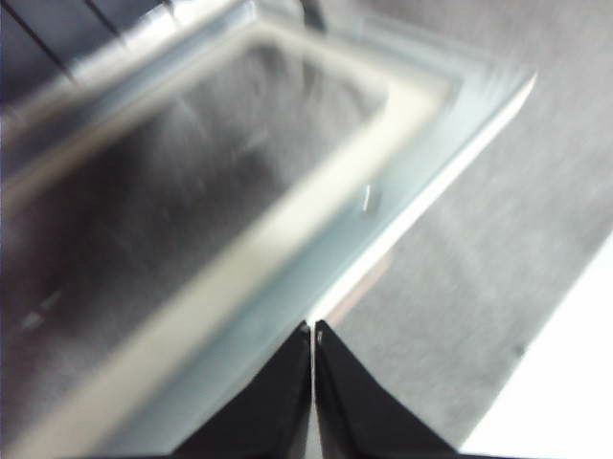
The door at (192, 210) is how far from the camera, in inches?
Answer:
approx. 10.2 inches
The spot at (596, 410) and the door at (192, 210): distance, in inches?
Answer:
approx. 12.2 inches
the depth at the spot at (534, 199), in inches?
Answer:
approx. 13.4 inches
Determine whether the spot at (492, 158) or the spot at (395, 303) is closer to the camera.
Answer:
the spot at (395, 303)
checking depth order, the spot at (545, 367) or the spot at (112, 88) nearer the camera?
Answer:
the spot at (112, 88)
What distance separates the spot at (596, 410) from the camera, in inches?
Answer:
approx. 12.2 inches
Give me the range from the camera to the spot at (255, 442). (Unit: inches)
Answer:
approx. 2.7 inches
